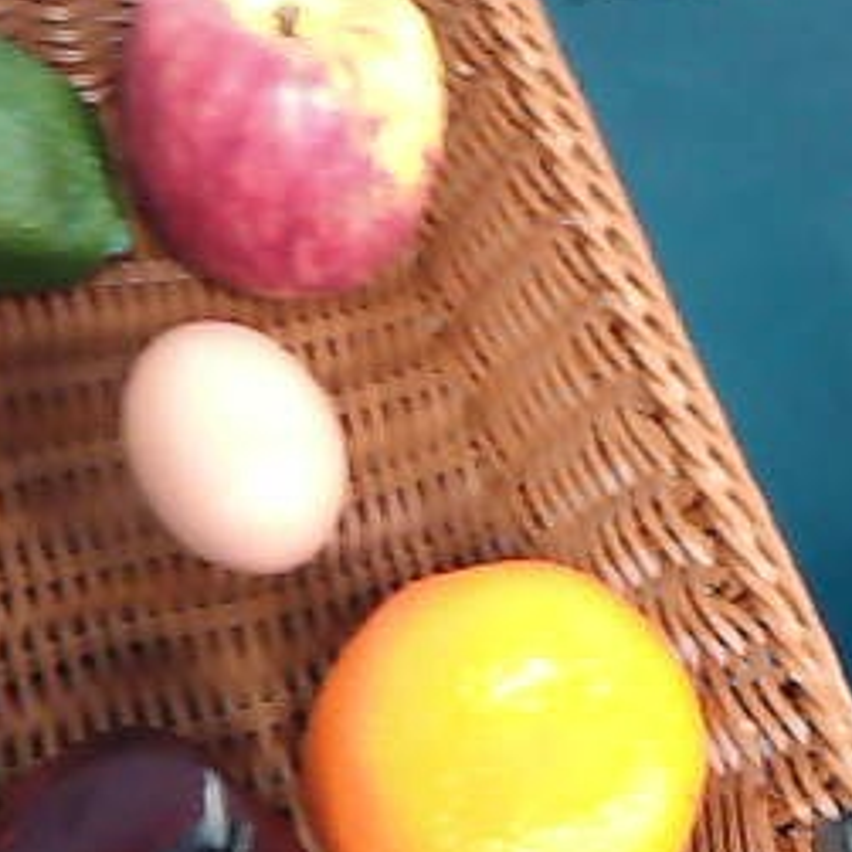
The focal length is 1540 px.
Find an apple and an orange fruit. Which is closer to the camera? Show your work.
Apple: at (280, 62), depth ≈ 31.7 cm
Orange fruit: at (507, 734), depth ≈ 27.9 cm
Compare the depths: 27.9 < 31.7
Closer to the camera: orange fruit
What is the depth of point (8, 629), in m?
0.328
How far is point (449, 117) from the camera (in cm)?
37.8
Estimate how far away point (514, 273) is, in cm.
36.1
